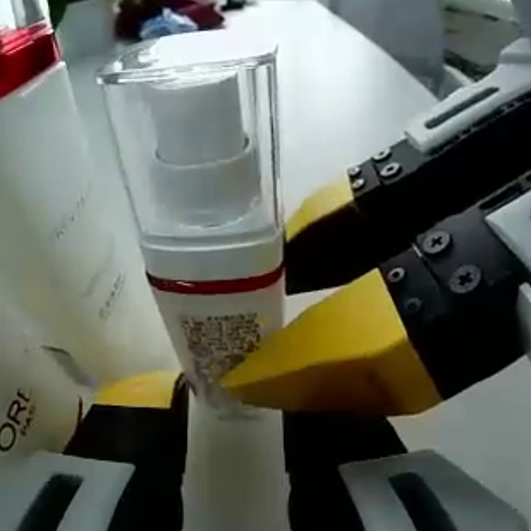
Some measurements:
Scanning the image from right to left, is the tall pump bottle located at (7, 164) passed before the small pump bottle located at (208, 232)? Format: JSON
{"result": "no"}
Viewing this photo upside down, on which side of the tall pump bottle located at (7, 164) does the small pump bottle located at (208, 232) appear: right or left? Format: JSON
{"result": "left"}
